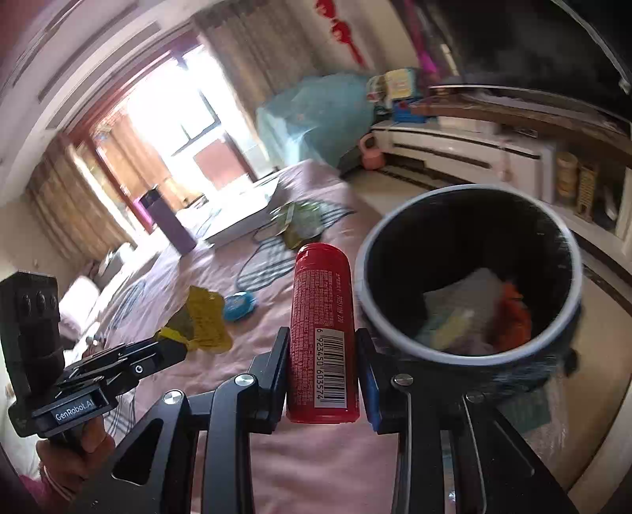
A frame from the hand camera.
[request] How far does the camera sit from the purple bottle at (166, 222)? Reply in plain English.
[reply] The range from the camera to the purple bottle at (166, 222) is 0.512 m.
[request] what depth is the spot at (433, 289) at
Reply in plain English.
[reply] In camera coordinates, the spot at (433, 289) has a depth of 0.277 m.
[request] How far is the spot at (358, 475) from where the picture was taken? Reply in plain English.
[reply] Seen from the camera, the spot at (358, 475) lies at a depth of 0.110 m.
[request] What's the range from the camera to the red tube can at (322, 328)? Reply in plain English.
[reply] The distance between the camera and the red tube can at (322, 328) comes out to 0.101 m.
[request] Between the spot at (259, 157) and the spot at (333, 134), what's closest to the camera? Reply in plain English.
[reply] The spot at (259, 157) and the spot at (333, 134) differ in depth, and the closer of them is the spot at (333, 134).
